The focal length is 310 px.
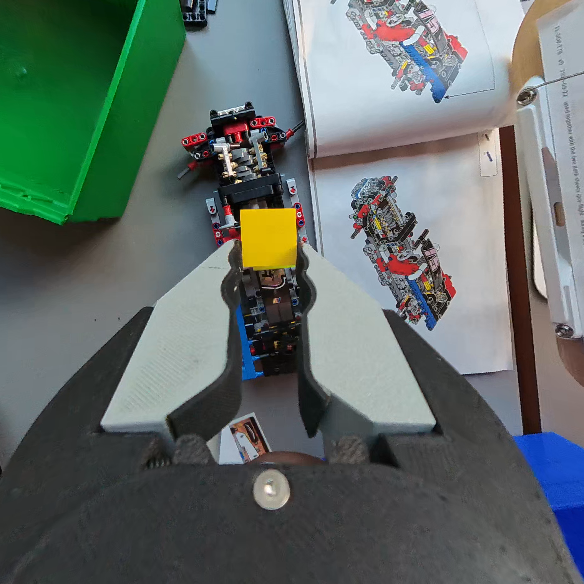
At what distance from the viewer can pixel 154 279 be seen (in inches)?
12.28

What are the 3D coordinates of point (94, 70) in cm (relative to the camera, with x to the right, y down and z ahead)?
(-19.0, -21.2, 27.3)

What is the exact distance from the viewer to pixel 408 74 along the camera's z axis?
0.266 meters

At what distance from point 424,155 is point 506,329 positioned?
202 mm

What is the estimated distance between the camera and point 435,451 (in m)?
0.063

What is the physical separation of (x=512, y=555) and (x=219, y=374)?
5.7 centimetres

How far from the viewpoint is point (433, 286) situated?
1.104ft

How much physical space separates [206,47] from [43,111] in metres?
0.170

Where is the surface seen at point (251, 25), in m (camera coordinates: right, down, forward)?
(-0.040, -0.256, 0.282)

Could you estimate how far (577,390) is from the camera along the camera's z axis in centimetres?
37.4

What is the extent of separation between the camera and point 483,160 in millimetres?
317

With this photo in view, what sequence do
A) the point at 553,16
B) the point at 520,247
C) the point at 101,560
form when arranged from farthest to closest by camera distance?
the point at 520,247, the point at 553,16, the point at 101,560

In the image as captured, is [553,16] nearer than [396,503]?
No

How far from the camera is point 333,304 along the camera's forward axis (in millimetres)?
99

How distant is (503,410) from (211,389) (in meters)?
0.405

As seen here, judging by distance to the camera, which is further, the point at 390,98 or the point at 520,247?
the point at 520,247

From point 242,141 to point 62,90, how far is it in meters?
0.186

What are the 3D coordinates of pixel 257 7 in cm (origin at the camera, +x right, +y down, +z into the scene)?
(-3.4, -27.2, 28.0)

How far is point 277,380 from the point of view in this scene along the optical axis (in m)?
0.341

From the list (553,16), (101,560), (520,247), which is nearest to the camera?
(101,560)

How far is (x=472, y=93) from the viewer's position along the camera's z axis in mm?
267

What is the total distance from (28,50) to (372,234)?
0.376m
